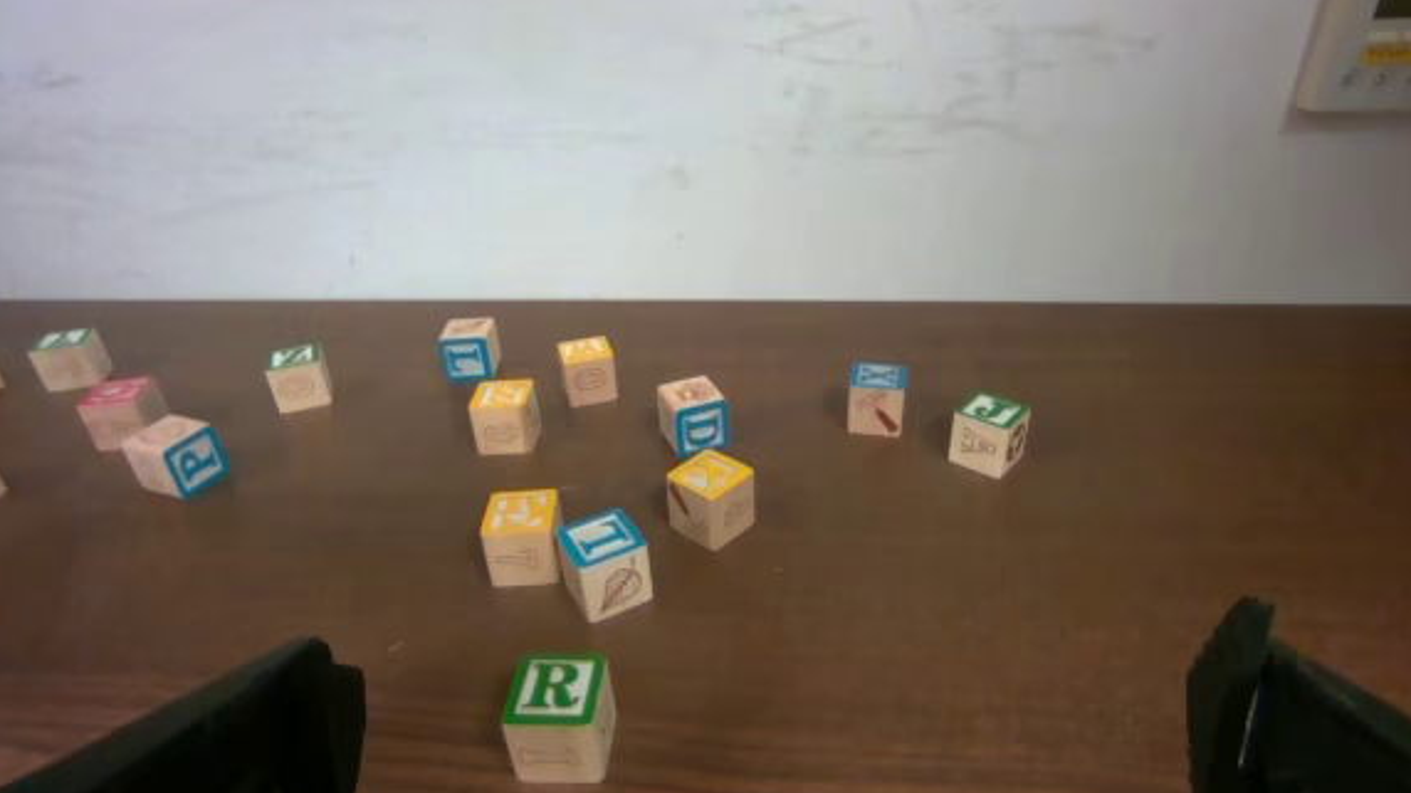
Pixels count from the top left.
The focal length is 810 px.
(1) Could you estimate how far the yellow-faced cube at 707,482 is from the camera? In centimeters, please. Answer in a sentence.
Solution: From the lens, the yellow-faced cube at 707,482 is about 37 centimeters away.
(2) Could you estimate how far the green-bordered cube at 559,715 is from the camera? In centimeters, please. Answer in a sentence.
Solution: From the lens, the green-bordered cube at 559,715 is about 26 centimeters away.
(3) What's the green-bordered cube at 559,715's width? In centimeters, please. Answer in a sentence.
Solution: The width across the green-bordered cube at 559,715 works out to 4 centimeters.
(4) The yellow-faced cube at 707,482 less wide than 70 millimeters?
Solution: Yes
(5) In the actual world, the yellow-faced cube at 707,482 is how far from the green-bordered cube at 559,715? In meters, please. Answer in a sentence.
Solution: The Euclidean distance from the yellow-faced cube at 707,482 to the green-bordered cube at 559,715 measures 0.13 meters.
